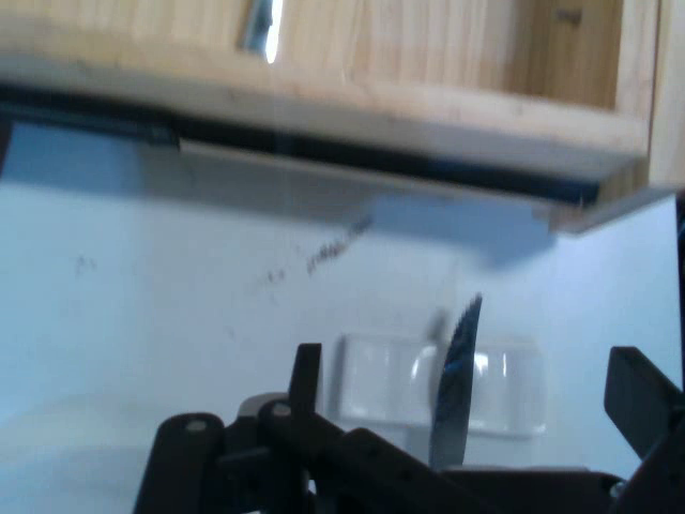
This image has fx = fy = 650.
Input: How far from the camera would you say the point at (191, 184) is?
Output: 34.6 cm from the camera.
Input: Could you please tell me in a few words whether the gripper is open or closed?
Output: It is open.
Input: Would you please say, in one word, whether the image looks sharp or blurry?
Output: Blurry
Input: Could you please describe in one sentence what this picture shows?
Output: A robot's black gripper is seen over a white surface with a dark serrated blade and a clear plastic object, beneath an open wooden drawer or box.
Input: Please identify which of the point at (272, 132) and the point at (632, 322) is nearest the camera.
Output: The point at (272, 132) is closest.
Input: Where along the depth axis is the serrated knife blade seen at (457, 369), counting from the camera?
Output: The camera is 31.3 cm from the serrated knife blade seen at (457, 369).
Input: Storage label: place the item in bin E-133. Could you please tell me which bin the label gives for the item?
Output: Bin E-133
